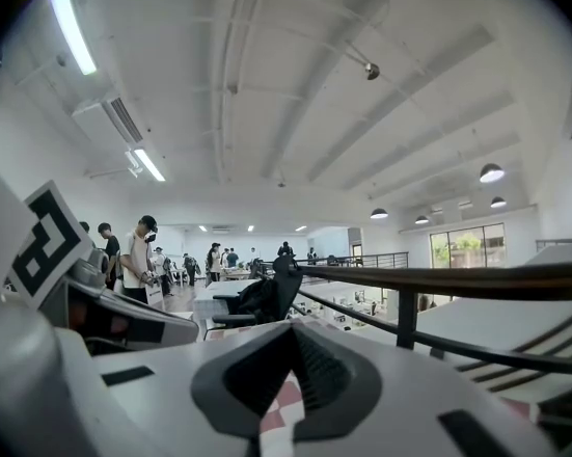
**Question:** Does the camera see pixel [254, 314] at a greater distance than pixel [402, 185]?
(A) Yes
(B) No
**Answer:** B

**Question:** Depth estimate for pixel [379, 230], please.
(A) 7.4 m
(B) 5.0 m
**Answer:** B

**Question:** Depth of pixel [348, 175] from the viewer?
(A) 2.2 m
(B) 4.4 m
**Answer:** B

